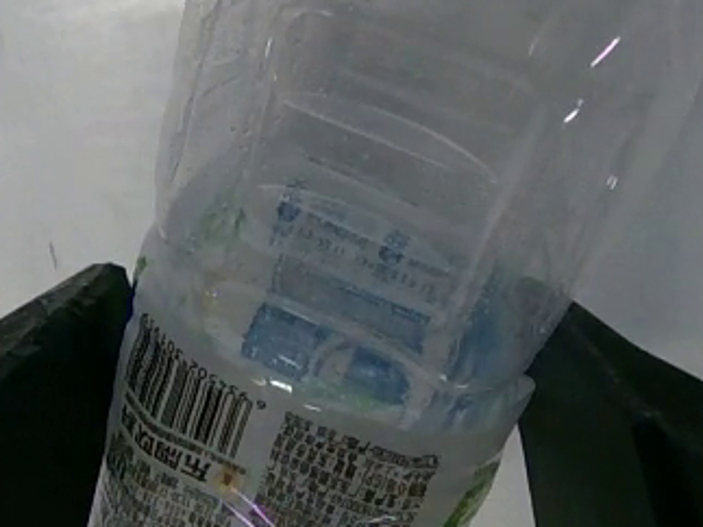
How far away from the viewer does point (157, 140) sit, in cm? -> 18.8
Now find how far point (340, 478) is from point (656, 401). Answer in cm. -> 4.6
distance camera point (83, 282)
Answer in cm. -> 13.5
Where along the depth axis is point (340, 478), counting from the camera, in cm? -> 11.8
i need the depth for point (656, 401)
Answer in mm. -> 90
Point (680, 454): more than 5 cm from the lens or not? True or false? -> True.
